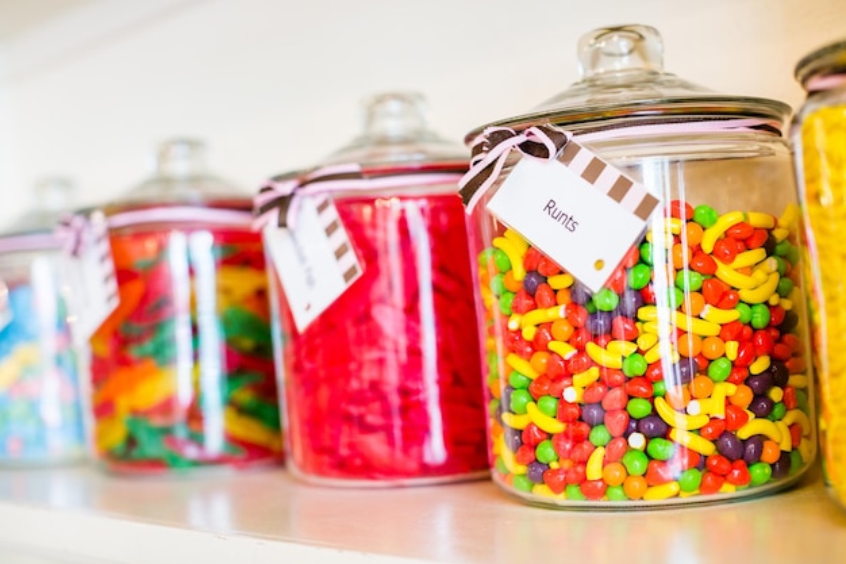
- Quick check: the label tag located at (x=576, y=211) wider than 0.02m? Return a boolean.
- True
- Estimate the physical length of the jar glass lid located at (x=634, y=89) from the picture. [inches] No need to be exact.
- close to 6in
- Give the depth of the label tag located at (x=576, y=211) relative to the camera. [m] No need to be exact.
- Somewhere near 0.74m.
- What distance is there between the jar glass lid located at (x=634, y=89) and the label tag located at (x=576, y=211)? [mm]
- roughly 76mm
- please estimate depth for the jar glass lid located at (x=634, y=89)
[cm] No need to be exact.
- The camera is 78cm from the jar glass lid located at (x=634, y=89).
